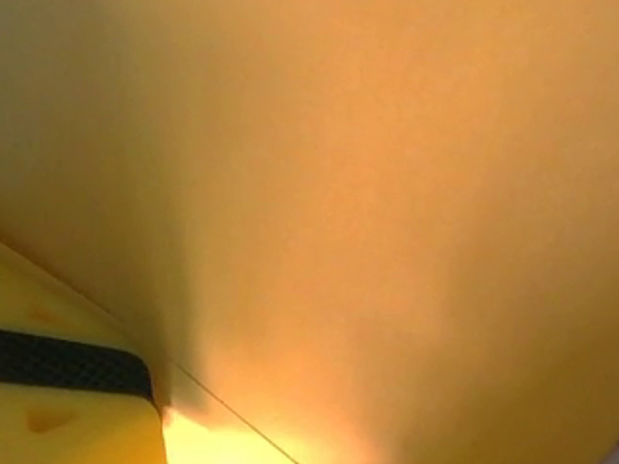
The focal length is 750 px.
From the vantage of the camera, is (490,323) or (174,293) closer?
(490,323)

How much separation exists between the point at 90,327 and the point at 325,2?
55 millimetres

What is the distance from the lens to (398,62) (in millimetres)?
66

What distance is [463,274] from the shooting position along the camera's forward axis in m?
0.068

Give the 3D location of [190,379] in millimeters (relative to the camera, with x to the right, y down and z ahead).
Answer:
(-15, 19, 97)

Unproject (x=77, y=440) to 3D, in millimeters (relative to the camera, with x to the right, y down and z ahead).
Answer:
(-24, 21, 77)

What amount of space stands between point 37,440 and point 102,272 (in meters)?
0.030

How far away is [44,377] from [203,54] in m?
0.045

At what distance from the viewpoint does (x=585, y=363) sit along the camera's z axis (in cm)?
6.3

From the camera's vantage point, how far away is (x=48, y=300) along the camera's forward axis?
0.340ft

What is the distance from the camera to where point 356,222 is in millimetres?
74

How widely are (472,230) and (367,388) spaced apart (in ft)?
0.076

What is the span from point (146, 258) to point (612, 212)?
0.057 meters

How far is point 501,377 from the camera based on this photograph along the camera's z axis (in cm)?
6.9

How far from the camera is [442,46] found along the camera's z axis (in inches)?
2.47

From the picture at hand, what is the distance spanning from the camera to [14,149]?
0.335 ft

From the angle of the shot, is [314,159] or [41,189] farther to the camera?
[41,189]

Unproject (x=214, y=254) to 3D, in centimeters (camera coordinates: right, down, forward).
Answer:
(-1.1, 0.3, 8.7)

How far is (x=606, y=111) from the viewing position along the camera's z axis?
0.056 metres

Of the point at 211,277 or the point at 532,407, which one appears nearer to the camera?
the point at 532,407

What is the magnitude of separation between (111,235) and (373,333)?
38 millimetres
